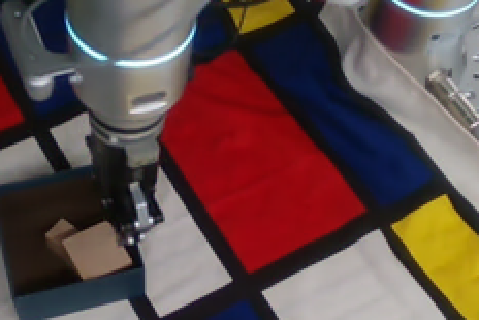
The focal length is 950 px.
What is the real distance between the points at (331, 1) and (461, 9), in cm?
43.1
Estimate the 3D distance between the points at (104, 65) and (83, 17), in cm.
5.1
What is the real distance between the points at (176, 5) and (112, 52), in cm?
6.2
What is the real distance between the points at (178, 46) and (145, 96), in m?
0.05
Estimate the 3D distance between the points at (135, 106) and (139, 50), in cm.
6.6
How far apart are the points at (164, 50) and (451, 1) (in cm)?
49.2
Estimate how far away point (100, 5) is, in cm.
65.8
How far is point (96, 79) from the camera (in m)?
0.73
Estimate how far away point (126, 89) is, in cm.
73.0
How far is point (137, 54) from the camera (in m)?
0.69
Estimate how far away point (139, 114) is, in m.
0.76
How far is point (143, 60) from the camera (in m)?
0.70
